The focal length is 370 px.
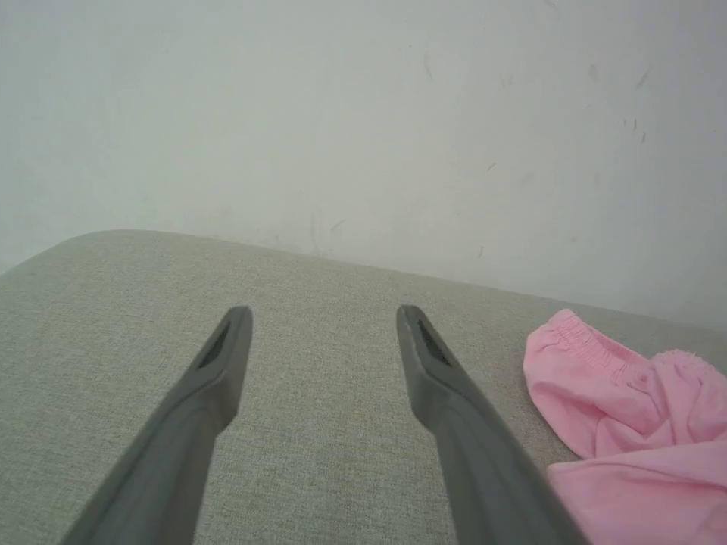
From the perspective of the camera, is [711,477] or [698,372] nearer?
[711,477]

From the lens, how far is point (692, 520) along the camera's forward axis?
170 millimetres

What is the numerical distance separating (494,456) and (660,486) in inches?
7.31

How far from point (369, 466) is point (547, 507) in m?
0.175

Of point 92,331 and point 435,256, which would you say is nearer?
point 92,331

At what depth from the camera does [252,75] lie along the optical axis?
486mm

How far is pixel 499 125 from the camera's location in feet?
1.649

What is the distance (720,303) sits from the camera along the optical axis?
0.618 meters

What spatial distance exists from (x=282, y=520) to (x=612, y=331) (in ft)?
1.253

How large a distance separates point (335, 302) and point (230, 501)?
19.7 centimetres

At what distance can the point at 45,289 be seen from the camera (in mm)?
314

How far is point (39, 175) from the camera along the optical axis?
0.572 m

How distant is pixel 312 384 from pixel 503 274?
44.7 cm

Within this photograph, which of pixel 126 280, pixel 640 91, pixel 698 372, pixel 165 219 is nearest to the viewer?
pixel 698 372

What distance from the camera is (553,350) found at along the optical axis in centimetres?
27.4

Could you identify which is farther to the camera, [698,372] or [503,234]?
[503,234]

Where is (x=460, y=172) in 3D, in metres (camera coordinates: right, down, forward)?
(0.136, -0.142, 0.538)

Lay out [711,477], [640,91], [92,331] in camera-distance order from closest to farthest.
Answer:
[711,477]
[92,331]
[640,91]

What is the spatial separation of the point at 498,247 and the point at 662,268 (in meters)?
0.253

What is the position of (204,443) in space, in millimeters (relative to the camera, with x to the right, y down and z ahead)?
(-31, 33, 70)

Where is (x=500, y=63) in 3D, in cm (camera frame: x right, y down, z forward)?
(17.0, -26.0, 46.6)

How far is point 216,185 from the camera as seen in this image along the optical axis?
1.861 ft

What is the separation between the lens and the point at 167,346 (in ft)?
0.881
